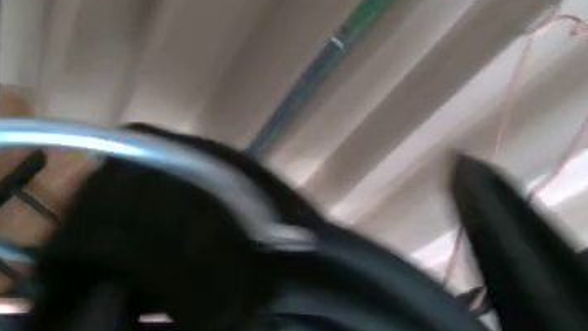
Is point x=193, y=17 in excess of 20 inches from the lens? Yes or no?

yes

Is point x=107, y=30 in excess of 20 inches from the lens? Yes or no?

yes

Is point x=43, y=170 in excess of 40 inches from the lens? Yes or no?

yes

Is point x=322, y=191 in excess of 100 inches from the lens? Yes or no?

no

Is point x=415, y=127 in excess of 60 inches from the lens? Yes or no?

no

Is point x=499, y=22 in excess of 20 inches from the lens? Yes or no?

yes

Give the depth of point x=325, y=155 relative to the camera. A rough figure will do.

39 inches.

